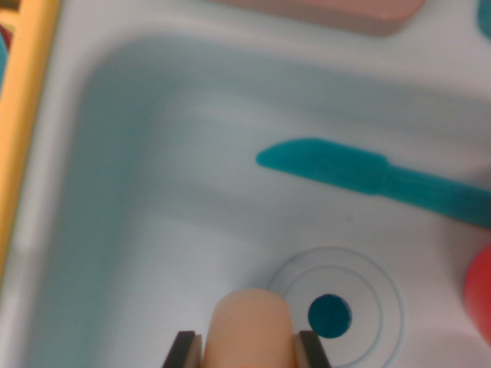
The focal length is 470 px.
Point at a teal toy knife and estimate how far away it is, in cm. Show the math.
Position in the image: (319, 160)
Edges: (373, 195), (383, 156)
Span in pixels = sqrt((383 - 373)**2 + (195 - 156)**2) = 40 px
True span ~ 1.7 cm
Distance from the camera = focal length * true span / span in pixels = 470 * 1.7 / 40 = 20.0 cm
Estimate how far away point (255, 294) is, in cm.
18.1
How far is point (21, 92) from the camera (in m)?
0.130
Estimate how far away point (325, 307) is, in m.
0.197
